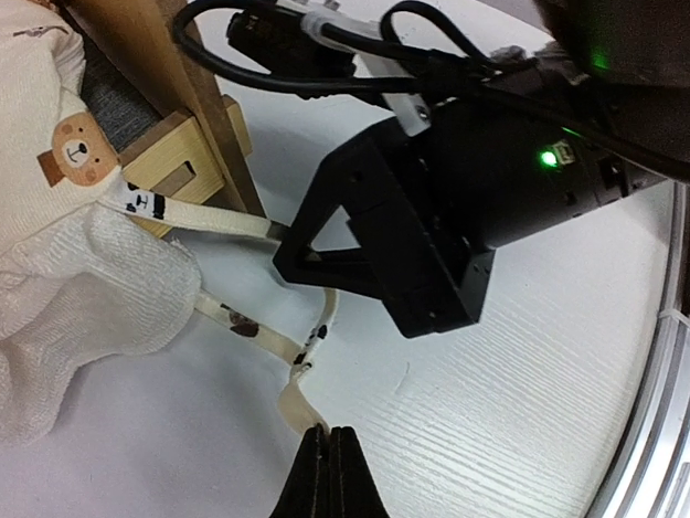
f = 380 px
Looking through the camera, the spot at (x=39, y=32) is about 90 millimeters away.
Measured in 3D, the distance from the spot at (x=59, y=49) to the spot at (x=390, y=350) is 216 millimeters.
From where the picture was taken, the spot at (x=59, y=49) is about 107 millimeters away.
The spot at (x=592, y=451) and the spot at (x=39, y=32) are 340 millimeters apart.
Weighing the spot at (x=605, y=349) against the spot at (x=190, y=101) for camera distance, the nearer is the spot at (x=190, y=101).
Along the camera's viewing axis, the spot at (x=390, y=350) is 198 millimeters out.
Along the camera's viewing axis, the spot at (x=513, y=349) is 197 millimeters out.
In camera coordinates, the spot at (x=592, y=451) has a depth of 172 millimeters.
